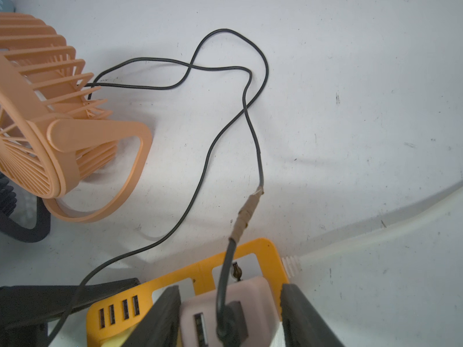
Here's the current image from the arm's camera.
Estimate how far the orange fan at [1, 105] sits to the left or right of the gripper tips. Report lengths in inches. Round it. left: 5 inches
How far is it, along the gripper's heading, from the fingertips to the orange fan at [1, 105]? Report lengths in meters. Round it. 0.06 meters
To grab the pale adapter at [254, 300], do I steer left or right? right
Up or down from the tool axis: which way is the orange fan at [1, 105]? up
